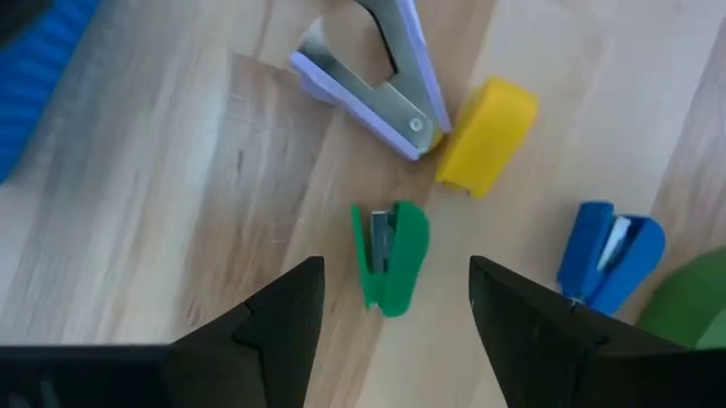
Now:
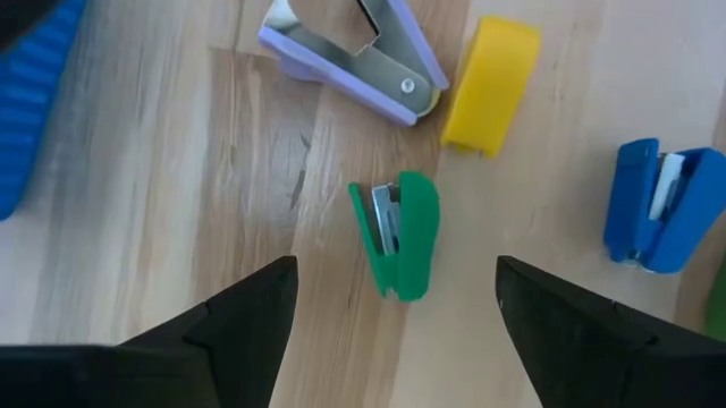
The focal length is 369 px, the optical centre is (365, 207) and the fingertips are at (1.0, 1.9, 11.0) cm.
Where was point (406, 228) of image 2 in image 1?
[397, 253]
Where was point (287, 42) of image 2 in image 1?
[314, 68]
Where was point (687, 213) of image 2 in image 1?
[626, 269]
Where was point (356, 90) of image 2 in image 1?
[369, 121]
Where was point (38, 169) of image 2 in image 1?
[33, 143]
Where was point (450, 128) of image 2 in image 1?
[448, 170]
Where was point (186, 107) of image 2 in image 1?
[200, 104]
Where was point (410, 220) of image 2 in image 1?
[401, 246]
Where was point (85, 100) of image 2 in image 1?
[95, 80]
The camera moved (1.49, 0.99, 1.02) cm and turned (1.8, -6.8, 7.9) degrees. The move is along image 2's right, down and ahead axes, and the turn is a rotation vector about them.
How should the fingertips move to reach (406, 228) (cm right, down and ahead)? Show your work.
Match in image 1: (397, 253)
Lens distortion: small
Without the rotation = (397, 253) rotated by (-1.8, 6.8, -7.9) degrees = (449, 258)
Parallax in x = 449 - 406 = 43 px
Pixels from centre = 449 - 365 = 84 px
Depth = (focal length * move right - pixels from centre * move ahead) / parallax = (369 * 1.49 - 84 * 1.02) / 43 = (549.81 - 85.68) / 43 = 464.13 / 43 = 10.8 cm
Right of the camera = (x - centre x) * depth / focal length = (406 - 365) * 10.8 / 369 = 1.2 cm
Down from the camera = (y - centre y) * depth / focal length = (228 - 207) * 10.8 / 369 = 0.6 cm
From the fingertips = (right, down, depth) - fingertips = (1.2, 0.6, 10.8) - (1.0, 1.9, 11.0) = (0.2, -1.3, -0.2) cm
If I closed now, would that point be between the fingertips? maybe
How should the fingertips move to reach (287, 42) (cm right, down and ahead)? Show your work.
Match in image 1: (314, 68)
Lens distortion: small
Without the rotation = (314, 68) rotated by (-1.8, 6.8, -7.9) degrees = (341, 88)
Parallax in x = 341 - 287 = 54 px
Pixels from centre = 341 - 365 = -24 px
Depth = (focal length * move right - pixels from centre * move ahead) / parallax = (369 * 1.49 - (-24) * 1.02) / 54 = (549.81 - (-24.48)) / 54 = 574.29 / 54 = 10.6 cm
Right of the camera = (x - centre x) * depth / focal length = (287 - 365) * 10.6 / 369 = -2.2 cm
Down from the camera = (y - centre y) * depth / focal length = (42 - 207) * 10.6 / 369 = -4.7 cm
From the fingertips = (right, down, depth) - fingertips = (-2.2, -4.7, 10.6) - (1.0, 1.9, 11.0) = (-3.2, -6.6, -0.4) cm
If I closed now, would that point be between the fingertips? no
